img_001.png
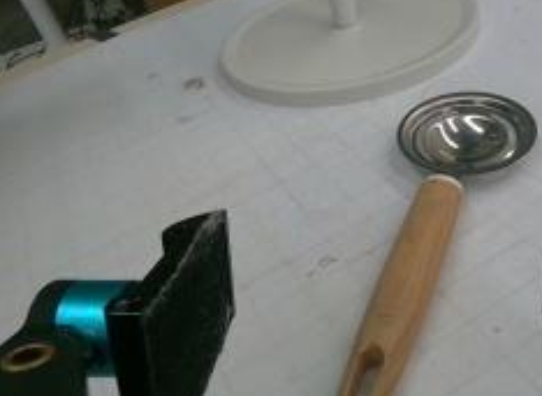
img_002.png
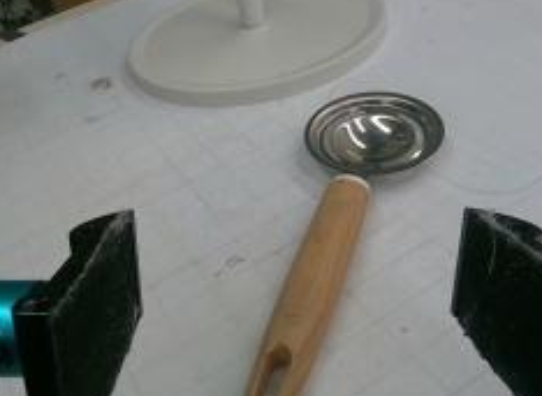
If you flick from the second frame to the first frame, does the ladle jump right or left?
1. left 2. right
2
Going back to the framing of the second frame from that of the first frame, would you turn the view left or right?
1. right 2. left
1
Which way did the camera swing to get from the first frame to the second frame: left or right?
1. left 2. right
2
